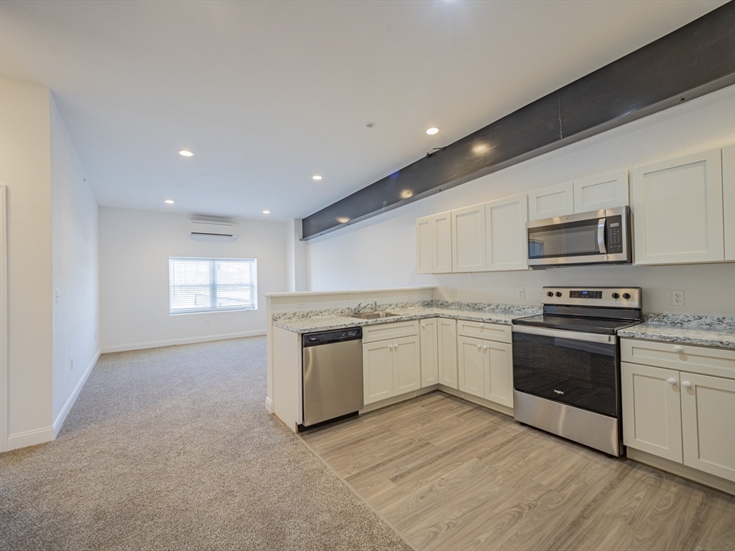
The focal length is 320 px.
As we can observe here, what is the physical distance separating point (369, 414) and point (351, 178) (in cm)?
327

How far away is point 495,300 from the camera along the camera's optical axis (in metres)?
3.62

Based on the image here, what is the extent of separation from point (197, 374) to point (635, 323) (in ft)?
16.6

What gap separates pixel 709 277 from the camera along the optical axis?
2257mm

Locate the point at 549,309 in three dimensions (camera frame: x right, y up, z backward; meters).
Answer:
(1.69, -0.31, -3.05)

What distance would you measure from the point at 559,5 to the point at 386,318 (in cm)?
258

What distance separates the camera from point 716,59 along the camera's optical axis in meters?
1.95

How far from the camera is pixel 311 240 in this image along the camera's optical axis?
7.51m

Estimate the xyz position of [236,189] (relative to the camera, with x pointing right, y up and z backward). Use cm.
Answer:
(-212, 140, -522)

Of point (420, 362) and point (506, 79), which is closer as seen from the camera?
point (506, 79)

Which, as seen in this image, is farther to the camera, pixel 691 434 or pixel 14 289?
pixel 14 289

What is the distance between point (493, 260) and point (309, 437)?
237 cm

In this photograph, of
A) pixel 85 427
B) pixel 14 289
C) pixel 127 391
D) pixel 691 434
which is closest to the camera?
pixel 691 434

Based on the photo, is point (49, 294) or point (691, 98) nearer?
point (691, 98)

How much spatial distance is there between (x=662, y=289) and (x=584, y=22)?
1920mm

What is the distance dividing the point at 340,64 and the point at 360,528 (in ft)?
9.58

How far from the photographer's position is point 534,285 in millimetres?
3256

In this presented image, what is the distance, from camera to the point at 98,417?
3.15m

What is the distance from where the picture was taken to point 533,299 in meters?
3.26

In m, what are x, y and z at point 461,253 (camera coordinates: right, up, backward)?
(1.02, 0.24, -3.59)

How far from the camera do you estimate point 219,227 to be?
7166 millimetres

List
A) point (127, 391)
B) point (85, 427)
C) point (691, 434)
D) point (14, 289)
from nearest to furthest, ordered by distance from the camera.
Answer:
point (691, 434)
point (14, 289)
point (85, 427)
point (127, 391)

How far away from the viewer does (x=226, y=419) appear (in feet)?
10.2
